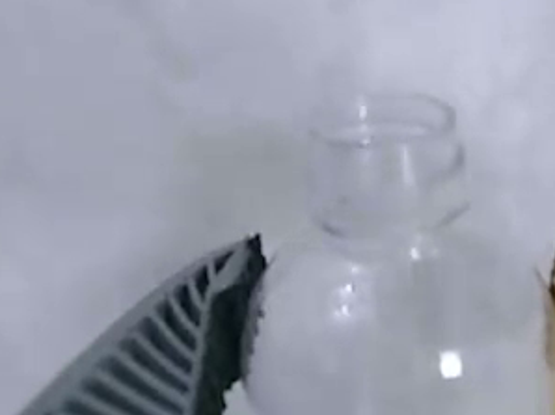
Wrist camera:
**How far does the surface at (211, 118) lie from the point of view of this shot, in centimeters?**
13.1 cm

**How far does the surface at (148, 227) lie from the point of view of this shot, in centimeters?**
13.9 cm

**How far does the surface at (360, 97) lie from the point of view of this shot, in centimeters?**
12.7 cm

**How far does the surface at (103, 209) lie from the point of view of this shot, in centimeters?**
13.9 cm

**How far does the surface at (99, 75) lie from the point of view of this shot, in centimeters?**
13.1 cm

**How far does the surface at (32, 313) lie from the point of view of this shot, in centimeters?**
14.7 cm

